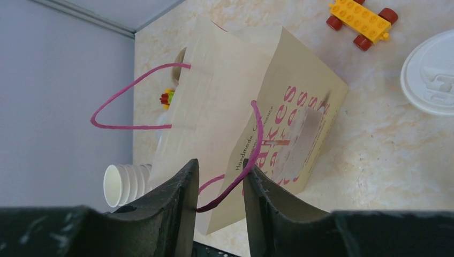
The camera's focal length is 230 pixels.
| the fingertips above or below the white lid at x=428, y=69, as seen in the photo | Below. |
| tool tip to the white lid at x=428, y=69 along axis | 12 cm. |
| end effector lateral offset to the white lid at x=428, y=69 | 22 cm to the right. |
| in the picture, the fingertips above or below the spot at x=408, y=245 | Above. |
